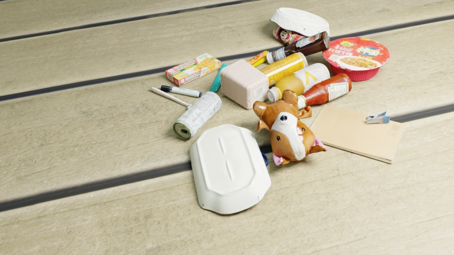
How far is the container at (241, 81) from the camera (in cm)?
120.9
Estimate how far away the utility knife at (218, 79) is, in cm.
131.9
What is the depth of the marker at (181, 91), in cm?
126.4
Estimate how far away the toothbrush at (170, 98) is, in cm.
123.8
